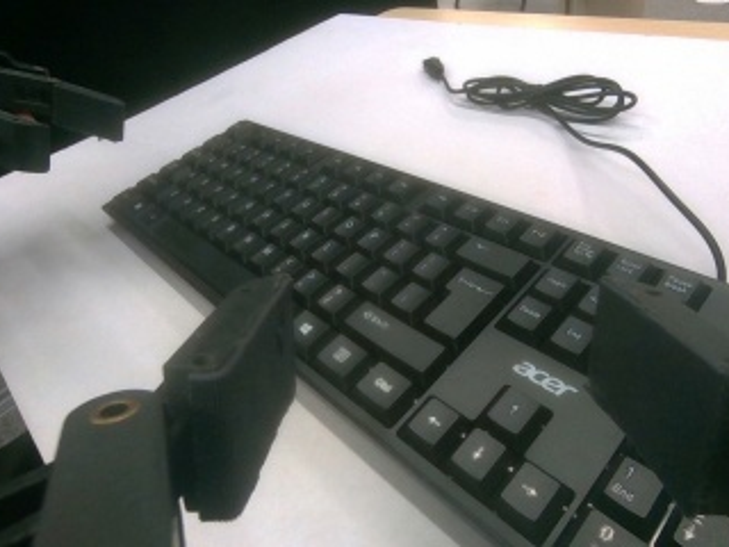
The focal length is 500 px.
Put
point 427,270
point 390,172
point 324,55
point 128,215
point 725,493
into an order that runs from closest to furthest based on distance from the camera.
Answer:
point 725,493, point 427,270, point 390,172, point 128,215, point 324,55

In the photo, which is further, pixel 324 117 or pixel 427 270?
pixel 324 117

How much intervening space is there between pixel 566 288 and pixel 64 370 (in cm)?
24.6

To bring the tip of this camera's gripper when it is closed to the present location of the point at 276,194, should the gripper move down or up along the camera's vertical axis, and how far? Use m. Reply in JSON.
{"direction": "up", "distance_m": 0.054}

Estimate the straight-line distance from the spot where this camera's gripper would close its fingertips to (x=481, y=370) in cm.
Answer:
7.8

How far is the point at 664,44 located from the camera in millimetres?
379

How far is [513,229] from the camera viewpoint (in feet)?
0.734

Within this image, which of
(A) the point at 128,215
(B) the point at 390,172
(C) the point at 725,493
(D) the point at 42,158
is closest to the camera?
(C) the point at 725,493

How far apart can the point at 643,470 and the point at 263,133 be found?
0.318 meters

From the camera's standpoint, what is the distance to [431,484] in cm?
15.8

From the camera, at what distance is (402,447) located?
0.549ft

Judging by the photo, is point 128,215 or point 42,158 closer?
point 42,158

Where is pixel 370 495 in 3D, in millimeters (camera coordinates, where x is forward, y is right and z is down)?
(173, 2, 78)

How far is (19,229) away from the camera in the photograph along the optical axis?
0.392m

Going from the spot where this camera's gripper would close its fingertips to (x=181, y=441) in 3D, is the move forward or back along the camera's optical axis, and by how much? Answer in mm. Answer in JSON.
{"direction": "back", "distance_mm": 46}

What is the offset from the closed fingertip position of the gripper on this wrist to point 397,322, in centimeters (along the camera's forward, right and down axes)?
(9.1, -0.3, 1.3)

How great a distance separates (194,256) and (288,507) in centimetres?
15.1

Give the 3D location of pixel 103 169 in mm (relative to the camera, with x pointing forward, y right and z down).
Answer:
(440, -223, -89)

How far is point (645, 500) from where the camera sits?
13.2 centimetres

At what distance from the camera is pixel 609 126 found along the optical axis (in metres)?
0.310

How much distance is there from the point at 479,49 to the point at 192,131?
10.82 inches

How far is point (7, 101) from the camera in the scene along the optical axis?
28.8 centimetres

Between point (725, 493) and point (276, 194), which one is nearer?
point (725, 493)

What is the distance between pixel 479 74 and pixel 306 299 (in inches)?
11.39

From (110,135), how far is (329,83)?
22.7 cm

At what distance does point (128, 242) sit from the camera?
33.9cm

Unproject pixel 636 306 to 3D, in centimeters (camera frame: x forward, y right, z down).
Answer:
(7.1, 4.0, 0.5)
